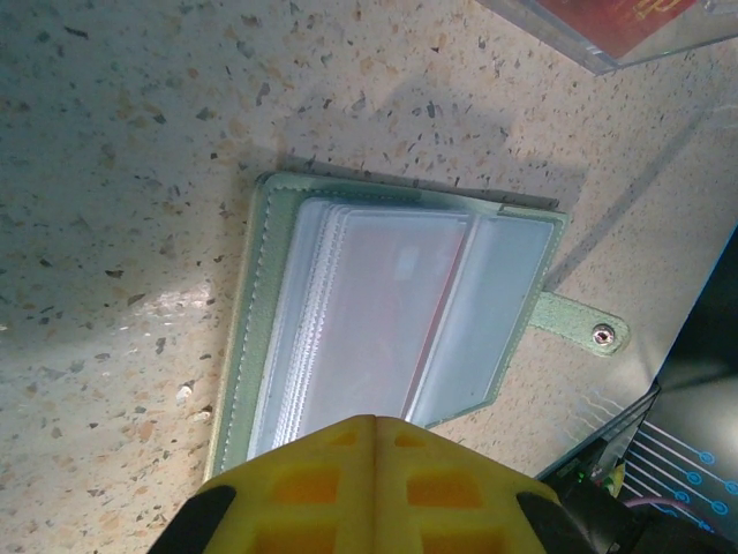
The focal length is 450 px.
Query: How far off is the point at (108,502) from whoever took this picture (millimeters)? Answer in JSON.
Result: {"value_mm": 114}
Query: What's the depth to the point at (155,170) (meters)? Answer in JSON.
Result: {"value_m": 0.089}
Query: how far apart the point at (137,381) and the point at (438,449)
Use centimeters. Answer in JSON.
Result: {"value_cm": 7.3}
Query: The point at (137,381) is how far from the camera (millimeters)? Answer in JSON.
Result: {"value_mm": 106}
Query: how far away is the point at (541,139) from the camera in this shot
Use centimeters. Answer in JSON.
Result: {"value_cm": 17.6}
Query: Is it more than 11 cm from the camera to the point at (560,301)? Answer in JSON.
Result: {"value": true}
